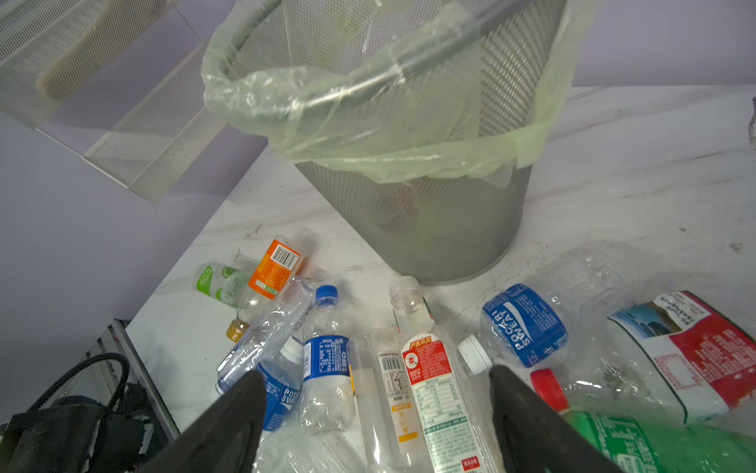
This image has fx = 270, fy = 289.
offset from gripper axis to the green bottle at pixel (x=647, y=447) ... right 184 mm / down 115 mm
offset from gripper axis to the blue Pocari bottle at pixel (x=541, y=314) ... right 150 mm / down 81 mm
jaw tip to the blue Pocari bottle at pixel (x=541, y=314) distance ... 208 mm
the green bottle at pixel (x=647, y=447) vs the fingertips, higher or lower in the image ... lower
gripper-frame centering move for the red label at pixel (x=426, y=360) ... right 49 mm / down 129 mm
